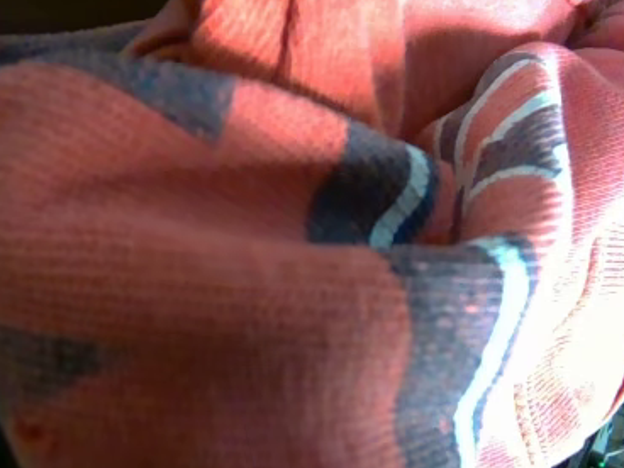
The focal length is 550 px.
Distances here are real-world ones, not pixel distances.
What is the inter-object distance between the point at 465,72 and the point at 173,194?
0.192ft

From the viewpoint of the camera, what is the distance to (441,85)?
3.57 inches

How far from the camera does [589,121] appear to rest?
92 mm

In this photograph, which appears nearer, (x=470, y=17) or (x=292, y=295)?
(x=292, y=295)

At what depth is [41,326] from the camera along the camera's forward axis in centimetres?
5.1

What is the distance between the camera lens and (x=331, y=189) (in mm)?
64

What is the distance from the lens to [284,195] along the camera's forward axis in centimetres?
6.1

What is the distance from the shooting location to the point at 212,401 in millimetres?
54

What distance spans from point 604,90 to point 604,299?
4.5 cm

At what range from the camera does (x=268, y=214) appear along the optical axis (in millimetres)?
60

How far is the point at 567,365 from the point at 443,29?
0.221 ft

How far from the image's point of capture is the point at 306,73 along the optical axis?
0.214ft

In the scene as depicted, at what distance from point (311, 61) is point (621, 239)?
8.7cm

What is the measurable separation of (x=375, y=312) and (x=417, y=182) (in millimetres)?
21

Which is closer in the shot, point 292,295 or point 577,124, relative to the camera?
point 292,295

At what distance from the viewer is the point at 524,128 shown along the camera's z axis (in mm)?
80

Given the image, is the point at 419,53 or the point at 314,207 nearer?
the point at 314,207

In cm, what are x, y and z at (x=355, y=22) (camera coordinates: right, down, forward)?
(0.5, -2.6, 6.9)

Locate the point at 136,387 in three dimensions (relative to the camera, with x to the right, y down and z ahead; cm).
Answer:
(-1.8, 1.5, 5.3)

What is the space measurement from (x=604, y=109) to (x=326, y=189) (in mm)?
55

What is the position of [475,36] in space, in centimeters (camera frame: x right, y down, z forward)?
(2.6, -3.2, 9.4)
